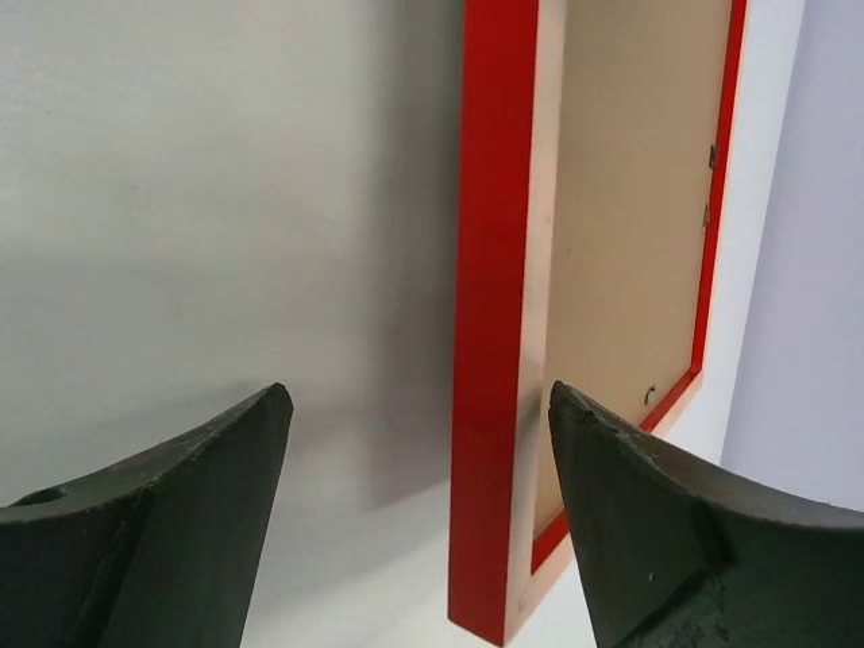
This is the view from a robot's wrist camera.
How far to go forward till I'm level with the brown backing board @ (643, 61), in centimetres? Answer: 17.6 cm
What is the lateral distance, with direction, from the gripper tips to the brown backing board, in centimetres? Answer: 10.4 cm right
